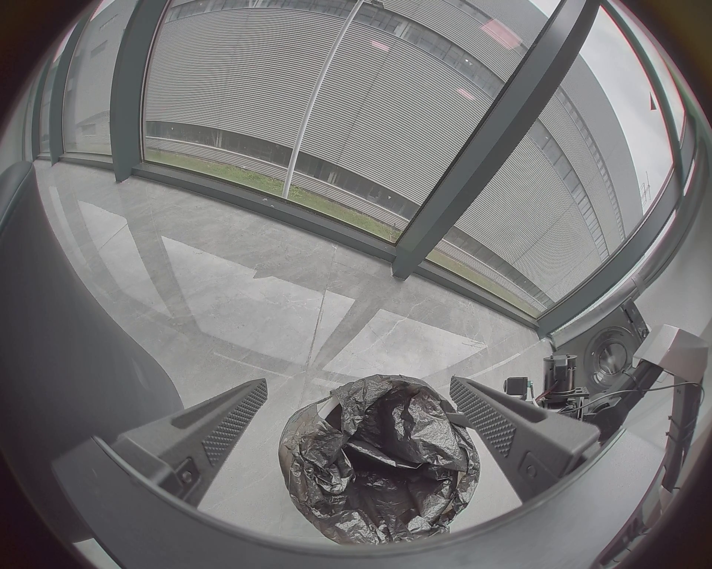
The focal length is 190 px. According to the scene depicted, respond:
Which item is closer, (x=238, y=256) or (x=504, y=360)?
(x=238, y=256)

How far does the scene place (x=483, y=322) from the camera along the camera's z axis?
0.92m

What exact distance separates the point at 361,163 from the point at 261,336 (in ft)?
2.15

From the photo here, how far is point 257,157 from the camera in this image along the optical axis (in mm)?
619

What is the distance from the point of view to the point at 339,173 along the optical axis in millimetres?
667

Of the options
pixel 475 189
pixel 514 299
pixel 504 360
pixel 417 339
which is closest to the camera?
pixel 475 189

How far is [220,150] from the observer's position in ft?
1.91

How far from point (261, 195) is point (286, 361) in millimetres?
670

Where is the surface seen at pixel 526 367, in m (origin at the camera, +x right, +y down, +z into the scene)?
(1.015, 0.491, 0.851)

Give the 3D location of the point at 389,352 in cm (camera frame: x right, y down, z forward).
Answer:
(10.5, 20.8, 57.2)

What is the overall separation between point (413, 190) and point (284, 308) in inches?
24.97

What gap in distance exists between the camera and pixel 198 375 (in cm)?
31.9

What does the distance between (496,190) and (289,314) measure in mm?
897

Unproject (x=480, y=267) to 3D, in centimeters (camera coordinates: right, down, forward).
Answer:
(67.8, -9.5, 93.4)

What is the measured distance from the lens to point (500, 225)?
0.73m

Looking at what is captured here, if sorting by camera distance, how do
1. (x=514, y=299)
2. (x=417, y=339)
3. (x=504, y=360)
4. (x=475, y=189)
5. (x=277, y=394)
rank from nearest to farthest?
1. (x=277, y=394)
2. (x=475, y=189)
3. (x=417, y=339)
4. (x=504, y=360)
5. (x=514, y=299)

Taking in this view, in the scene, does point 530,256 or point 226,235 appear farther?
point 530,256

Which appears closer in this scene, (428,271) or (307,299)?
(307,299)

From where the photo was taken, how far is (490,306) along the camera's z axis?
3.457 ft

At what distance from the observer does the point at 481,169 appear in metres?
0.47

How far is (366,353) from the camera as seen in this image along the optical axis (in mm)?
538

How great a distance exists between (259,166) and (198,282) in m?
0.51

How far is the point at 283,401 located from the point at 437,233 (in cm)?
69.6
